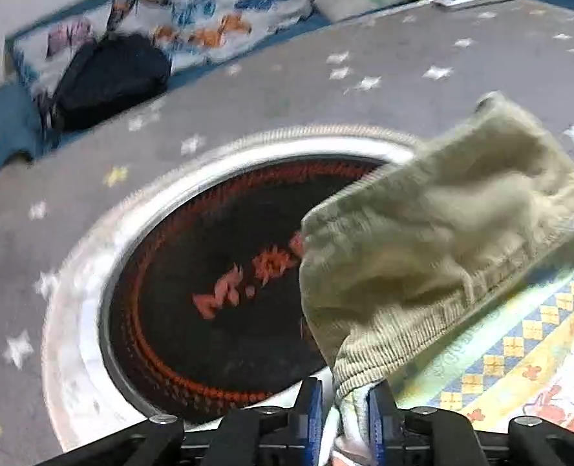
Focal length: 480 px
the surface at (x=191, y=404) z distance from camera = 0.226 metres
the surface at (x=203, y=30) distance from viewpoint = 1.674 metres
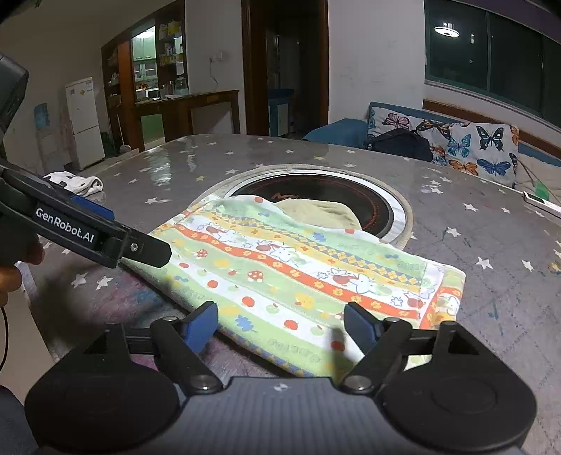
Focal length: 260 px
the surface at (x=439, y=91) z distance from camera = 1.762 metres
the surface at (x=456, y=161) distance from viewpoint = 1.444 metres
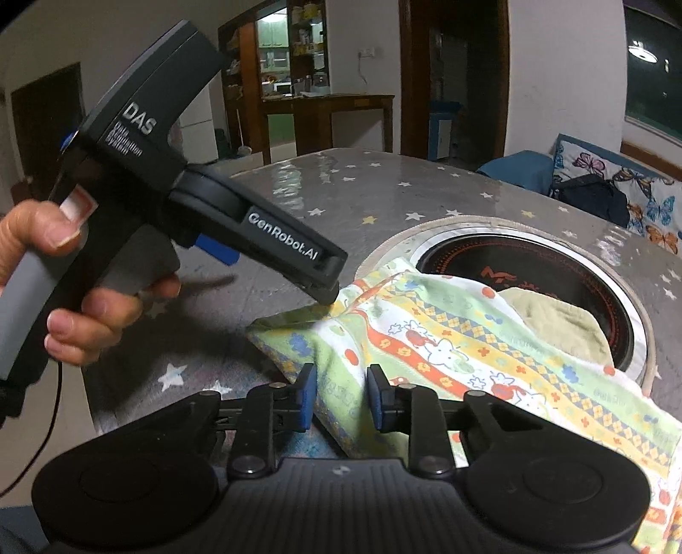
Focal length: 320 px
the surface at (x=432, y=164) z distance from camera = 0.624 metres
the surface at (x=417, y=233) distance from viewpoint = 0.360 metres
